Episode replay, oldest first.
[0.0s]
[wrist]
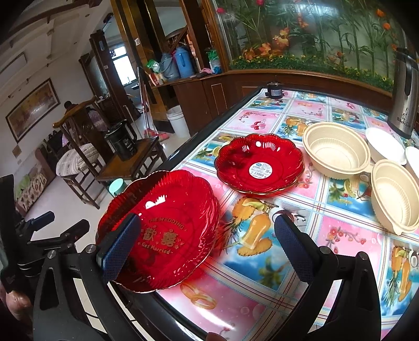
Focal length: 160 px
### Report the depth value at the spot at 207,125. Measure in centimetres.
47.0 cm

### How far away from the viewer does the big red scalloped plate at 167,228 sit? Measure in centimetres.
24.2 cm

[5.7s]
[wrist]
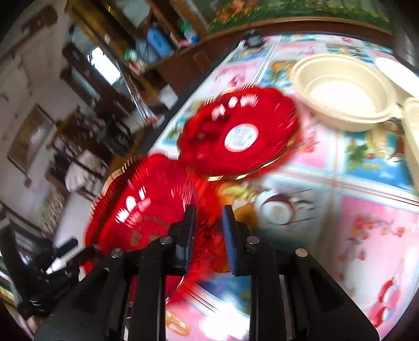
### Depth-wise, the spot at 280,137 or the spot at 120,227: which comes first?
the spot at 280,137

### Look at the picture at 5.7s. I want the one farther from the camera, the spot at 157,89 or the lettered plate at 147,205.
the spot at 157,89

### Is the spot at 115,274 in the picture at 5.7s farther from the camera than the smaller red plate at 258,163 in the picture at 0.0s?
no

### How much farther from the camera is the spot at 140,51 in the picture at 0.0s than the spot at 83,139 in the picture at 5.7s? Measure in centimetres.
59.5 cm

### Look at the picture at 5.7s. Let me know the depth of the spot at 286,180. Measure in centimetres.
14.7 cm

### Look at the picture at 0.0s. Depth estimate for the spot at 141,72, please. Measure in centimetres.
173.0 cm

